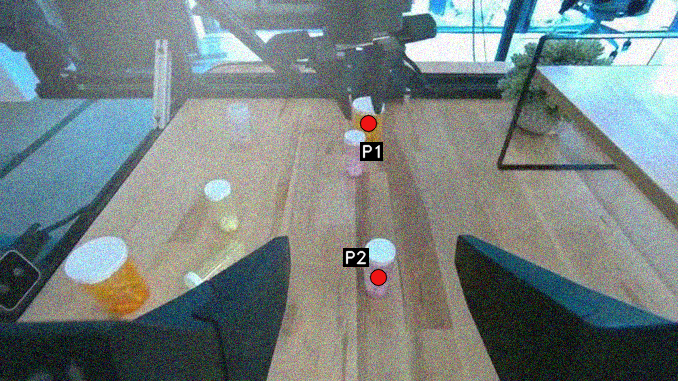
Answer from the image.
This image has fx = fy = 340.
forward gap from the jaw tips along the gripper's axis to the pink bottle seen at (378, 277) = 7 inches
